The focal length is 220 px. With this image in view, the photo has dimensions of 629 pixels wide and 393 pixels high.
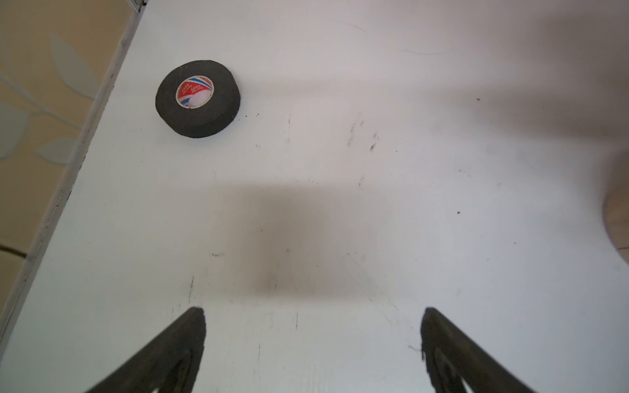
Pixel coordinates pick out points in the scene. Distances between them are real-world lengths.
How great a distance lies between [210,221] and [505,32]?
1.382 ft

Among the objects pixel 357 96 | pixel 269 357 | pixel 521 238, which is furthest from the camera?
pixel 357 96

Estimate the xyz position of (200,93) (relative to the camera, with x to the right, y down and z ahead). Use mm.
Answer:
(-125, -107, 244)

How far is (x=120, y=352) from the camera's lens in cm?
18.2

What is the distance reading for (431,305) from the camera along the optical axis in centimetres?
18.4

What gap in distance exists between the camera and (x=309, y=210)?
21.5 cm

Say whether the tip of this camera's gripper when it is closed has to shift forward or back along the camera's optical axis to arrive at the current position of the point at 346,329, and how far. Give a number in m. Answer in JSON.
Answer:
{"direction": "forward", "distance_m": 0.085}

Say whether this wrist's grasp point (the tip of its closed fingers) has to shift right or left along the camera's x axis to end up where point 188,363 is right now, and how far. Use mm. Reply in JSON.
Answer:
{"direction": "left", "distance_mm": 48}

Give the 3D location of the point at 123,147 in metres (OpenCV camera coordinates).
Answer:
(-0.215, -0.051, 0.248)

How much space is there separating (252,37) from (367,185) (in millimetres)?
247

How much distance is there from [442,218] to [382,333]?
0.111m

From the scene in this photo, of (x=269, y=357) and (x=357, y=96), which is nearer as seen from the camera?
(x=269, y=357)

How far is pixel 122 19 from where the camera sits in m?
0.306

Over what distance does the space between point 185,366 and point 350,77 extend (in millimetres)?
285

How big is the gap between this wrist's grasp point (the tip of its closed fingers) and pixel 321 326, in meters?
0.101

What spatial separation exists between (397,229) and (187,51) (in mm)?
337

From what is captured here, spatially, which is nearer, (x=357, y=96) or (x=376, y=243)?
(x=376, y=243)

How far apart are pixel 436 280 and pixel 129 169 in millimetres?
325

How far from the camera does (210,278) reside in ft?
0.649

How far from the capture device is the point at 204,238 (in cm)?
21.0

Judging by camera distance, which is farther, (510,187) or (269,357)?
(510,187)

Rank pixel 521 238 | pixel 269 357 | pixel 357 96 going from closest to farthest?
pixel 269 357
pixel 521 238
pixel 357 96

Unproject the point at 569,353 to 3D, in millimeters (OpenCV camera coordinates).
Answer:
(199, 115, 170)

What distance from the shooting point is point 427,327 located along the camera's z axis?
3.52 inches

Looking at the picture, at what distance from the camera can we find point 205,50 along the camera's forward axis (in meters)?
0.292

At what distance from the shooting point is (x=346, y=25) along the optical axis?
0.298m

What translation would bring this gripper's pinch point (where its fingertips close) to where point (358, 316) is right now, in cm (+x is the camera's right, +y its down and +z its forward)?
(3.7, 4.4, 8.8)
